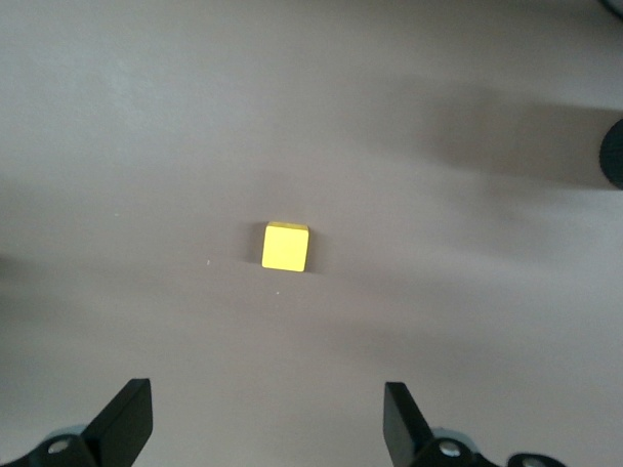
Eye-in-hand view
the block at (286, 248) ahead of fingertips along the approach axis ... 30 centimeters
